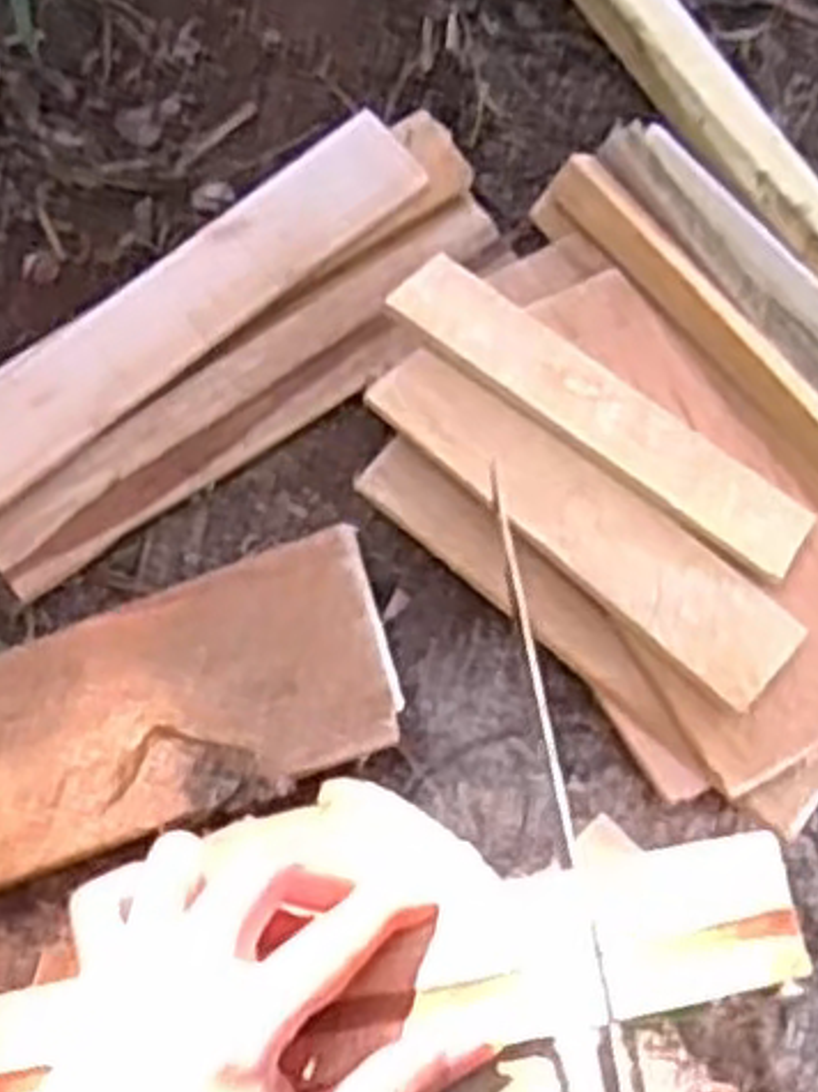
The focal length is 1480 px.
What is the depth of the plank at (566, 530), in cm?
64.5
